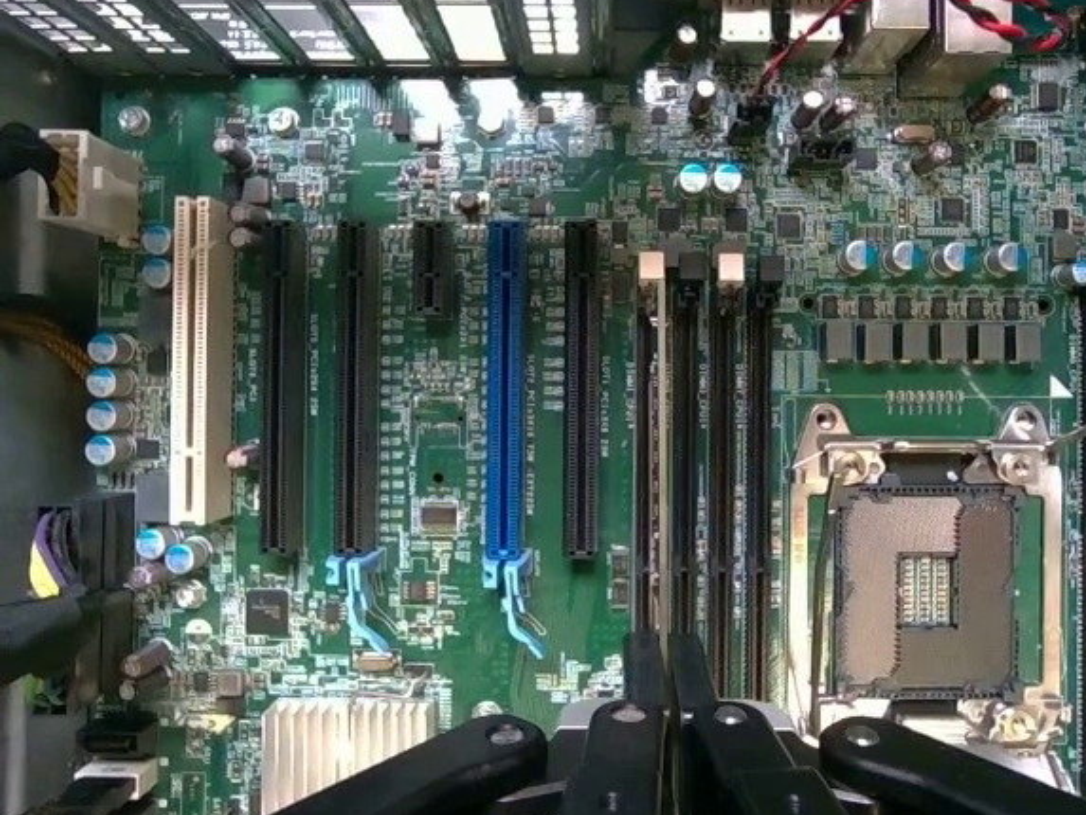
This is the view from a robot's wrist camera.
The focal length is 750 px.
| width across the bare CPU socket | 2 inches |
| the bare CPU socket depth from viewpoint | 8 inches |
